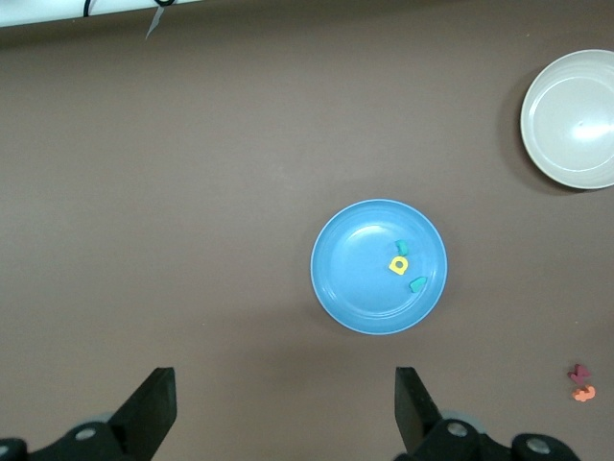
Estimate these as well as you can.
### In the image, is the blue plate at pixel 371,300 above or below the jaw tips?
The blue plate at pixel 371,300 appears above the jaw tips in the image.

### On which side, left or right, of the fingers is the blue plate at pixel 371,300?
The answer is right.

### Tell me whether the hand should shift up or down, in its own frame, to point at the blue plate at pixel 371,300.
Move the gripper down.

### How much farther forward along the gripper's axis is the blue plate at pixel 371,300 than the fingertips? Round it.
The blue plate at pixel 371,300 is 39 cm ahead.

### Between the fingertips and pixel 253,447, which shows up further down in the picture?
In the picture, pixel 253,447 appears further down.

